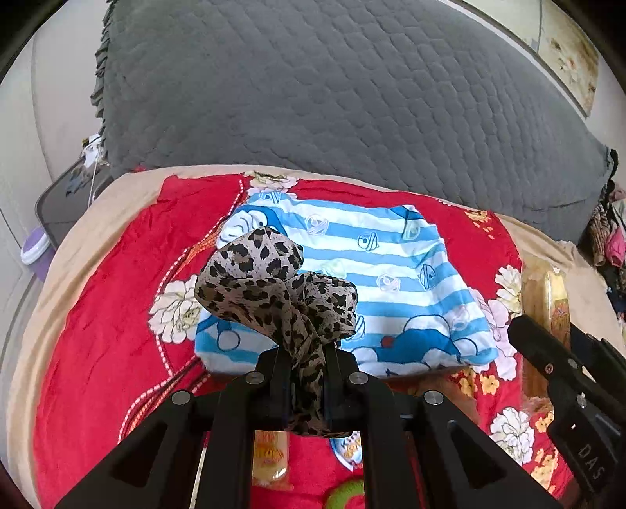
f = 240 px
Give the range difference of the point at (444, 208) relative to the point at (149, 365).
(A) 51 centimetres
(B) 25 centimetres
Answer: B
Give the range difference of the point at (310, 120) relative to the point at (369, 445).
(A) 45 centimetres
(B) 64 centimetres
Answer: A
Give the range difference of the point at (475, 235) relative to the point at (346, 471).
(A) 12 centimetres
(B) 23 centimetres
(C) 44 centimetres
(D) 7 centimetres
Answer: B
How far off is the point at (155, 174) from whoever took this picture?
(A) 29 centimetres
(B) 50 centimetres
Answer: B
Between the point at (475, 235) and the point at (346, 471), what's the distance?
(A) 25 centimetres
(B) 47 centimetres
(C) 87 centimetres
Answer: B
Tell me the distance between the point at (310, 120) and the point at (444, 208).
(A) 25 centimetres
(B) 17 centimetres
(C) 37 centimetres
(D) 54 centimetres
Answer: C
